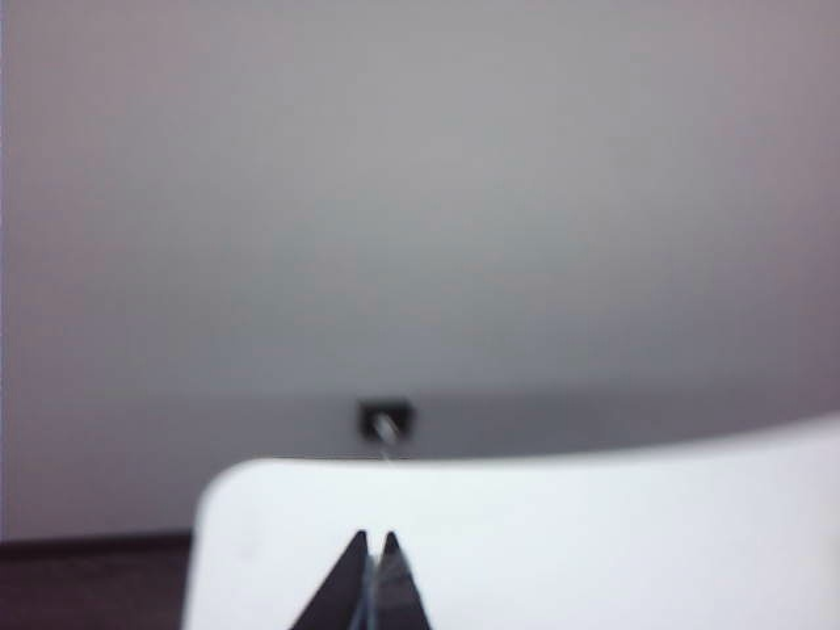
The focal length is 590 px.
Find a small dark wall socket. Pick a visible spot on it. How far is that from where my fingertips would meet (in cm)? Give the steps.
Where the fingertips would meet: at (372, 555), depth: about 9.5 cm
Small dark wall socket: at (386, 419), depth: about 102.1 cm
Ahead = object depth - fingertip depth = 102.1 - 9.5 = 92.6 cm
Right of the fingertips: about -6.7 cm
Down from the fingertips: about 13.9 cm
Total distance = sqrt(ahead^2 + right^2 + down^2) = sqrt(92.6^2 + (-6.7)^2 + 13.9^2) = 93.9 cm
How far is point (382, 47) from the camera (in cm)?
65.7
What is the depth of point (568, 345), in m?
0.97
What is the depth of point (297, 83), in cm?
66.7
